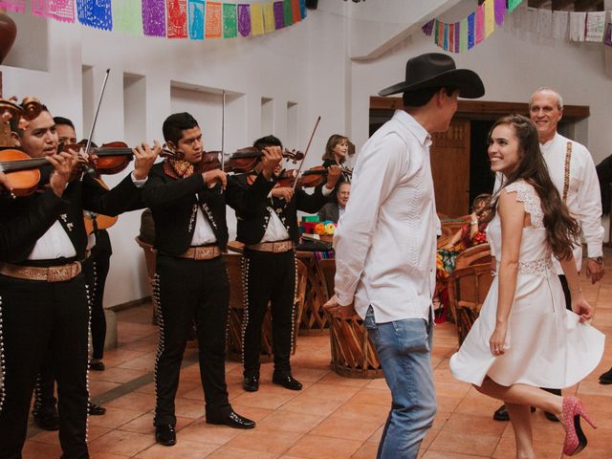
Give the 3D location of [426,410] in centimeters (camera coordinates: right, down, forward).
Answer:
(36, 54, 234)

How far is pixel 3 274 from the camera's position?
112 inches

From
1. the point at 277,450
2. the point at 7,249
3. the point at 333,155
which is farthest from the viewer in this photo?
the point at 333,155

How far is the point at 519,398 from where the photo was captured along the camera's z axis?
9.59 feet

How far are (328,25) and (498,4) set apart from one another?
2.70 m

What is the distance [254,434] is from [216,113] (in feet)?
16.7

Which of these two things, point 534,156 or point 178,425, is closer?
point 534,156

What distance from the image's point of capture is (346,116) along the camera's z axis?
1039cm

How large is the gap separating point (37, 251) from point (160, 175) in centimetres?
83

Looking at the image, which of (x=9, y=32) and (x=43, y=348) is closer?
(x=43, y=348)

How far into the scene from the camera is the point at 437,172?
11.8 m

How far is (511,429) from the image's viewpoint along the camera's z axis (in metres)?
3.72

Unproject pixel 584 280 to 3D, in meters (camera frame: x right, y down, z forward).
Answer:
(3.14, 0.58, 8.80)

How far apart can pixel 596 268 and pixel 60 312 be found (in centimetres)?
256

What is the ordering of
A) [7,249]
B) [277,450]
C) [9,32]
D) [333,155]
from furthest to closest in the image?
1. [333,155]
2. [9,32]
3. [277,450]
4. [7,249]

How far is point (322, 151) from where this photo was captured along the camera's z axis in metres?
10.0

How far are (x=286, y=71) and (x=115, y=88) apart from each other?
128 inches

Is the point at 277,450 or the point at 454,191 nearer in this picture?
the point at 277,450

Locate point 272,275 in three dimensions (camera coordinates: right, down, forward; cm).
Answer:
(-19, 26, 439)

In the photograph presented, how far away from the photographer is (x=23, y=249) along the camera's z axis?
2.78 meters

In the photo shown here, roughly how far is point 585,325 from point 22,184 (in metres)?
2.21

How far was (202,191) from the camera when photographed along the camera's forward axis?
141 inches

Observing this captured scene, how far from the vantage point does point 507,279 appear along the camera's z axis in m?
2.84
